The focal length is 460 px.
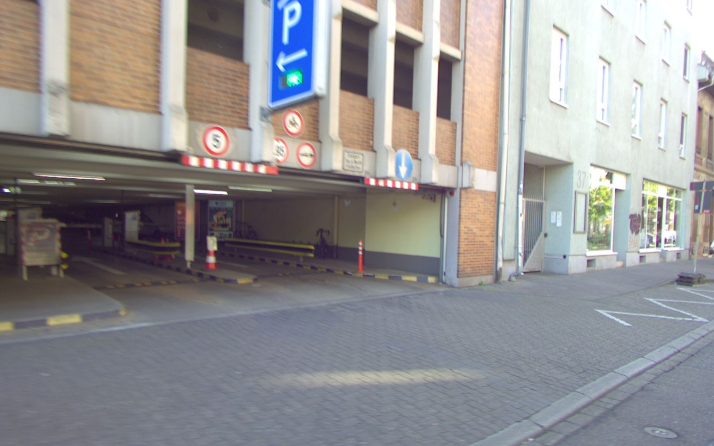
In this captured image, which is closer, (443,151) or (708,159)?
(443,151)

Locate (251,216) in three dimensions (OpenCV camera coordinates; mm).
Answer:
(-4581, -266, 19537)

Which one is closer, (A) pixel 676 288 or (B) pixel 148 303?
(B) pixel 148 303

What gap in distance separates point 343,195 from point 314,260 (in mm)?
3149

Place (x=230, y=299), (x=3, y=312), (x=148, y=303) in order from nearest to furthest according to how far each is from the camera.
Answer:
(x=3, y=312) → (x=148, y=303) → (x=230, y=299)

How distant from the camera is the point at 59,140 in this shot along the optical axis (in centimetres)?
523

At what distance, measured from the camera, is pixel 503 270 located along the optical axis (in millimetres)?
11240

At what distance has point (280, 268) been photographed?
1147cm

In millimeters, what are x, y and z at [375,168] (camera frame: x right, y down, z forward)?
(321, -946, 8413)

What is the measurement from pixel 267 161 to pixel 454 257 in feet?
17.3

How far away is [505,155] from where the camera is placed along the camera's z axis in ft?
36.5

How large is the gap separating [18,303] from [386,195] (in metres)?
8.76

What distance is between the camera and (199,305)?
260 inches

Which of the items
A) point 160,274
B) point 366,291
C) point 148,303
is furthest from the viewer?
point 160,274

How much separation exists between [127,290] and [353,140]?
15.2 feet

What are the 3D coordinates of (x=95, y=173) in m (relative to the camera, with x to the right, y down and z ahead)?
(-6.06, -1.11, 10.29)

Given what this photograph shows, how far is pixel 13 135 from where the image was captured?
4.91 metres

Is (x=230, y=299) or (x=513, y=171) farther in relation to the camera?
(x=513, y=171)

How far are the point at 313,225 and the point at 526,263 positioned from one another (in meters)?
7.10

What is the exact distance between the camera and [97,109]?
5.22m

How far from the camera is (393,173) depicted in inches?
332

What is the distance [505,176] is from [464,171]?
1540 millimetres

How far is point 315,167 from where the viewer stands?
25.5 feet
